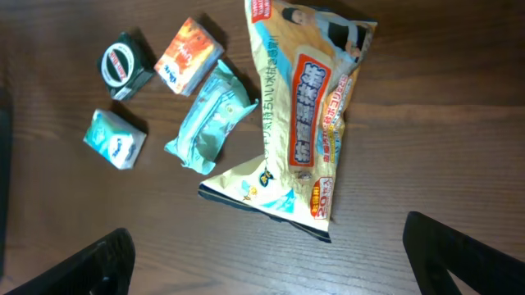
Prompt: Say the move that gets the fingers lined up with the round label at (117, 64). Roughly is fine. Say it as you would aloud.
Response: nineteen centimetres left, three centimetres up

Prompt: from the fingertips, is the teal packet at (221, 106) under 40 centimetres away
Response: yes

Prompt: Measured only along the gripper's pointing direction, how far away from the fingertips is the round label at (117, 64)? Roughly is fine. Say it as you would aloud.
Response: twenty-eight centimetres

